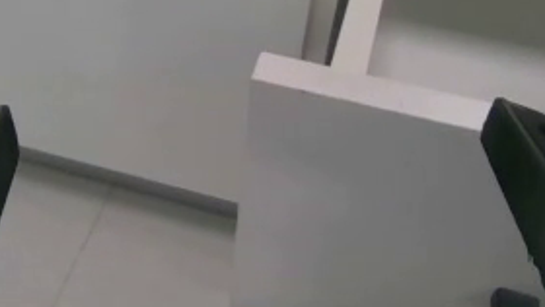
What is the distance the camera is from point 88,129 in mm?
686

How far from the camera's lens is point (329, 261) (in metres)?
0.340

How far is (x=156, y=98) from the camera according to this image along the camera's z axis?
62.5 centimetres

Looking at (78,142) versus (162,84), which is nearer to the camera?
(162,84)

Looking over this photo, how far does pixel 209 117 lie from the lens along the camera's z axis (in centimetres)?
63.0

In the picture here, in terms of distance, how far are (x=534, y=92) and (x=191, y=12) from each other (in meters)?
0.283

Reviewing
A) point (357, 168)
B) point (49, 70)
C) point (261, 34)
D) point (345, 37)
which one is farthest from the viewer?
point (49, 70)

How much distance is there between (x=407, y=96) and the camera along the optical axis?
0.865ft

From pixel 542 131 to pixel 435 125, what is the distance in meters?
0.137

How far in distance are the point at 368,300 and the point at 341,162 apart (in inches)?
4.33

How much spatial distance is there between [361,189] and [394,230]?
3.1 cm

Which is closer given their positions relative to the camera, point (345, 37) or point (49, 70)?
point (345, 37)

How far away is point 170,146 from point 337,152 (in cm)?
42.1

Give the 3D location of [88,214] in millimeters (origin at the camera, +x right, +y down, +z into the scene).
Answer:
(-244, 80, 813)

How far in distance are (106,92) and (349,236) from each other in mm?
392

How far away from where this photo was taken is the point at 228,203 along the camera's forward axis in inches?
31.41

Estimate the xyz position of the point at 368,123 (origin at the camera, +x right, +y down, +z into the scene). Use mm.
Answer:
(37, -12, 265)

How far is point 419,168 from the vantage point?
0.277 metres

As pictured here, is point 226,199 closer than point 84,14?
No

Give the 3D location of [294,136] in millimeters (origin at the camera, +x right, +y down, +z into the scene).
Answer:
(8, -7, 279)

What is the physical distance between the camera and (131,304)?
74.3 centimetres

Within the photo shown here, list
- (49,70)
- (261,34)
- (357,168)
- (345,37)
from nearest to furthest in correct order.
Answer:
(357,168), (345,37), (261,34), (49,70)

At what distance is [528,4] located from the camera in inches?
23.18
